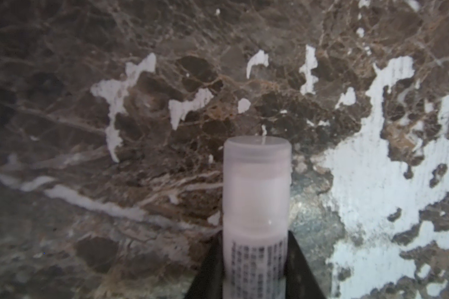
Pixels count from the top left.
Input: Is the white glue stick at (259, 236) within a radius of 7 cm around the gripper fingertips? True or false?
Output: true
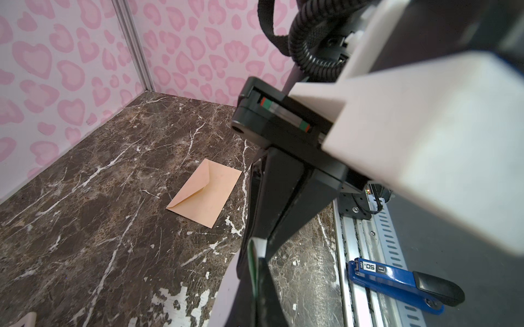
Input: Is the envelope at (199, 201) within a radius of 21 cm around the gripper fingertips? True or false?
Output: false
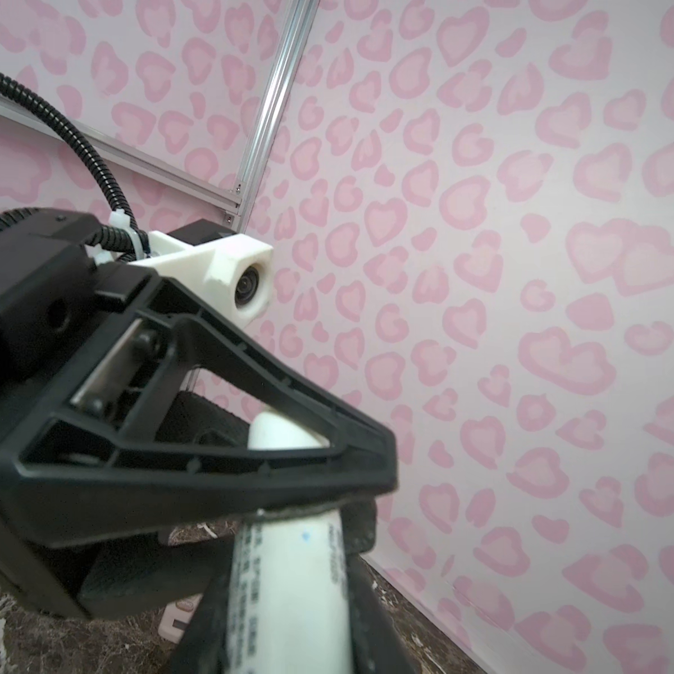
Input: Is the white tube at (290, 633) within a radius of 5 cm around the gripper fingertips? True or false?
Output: true
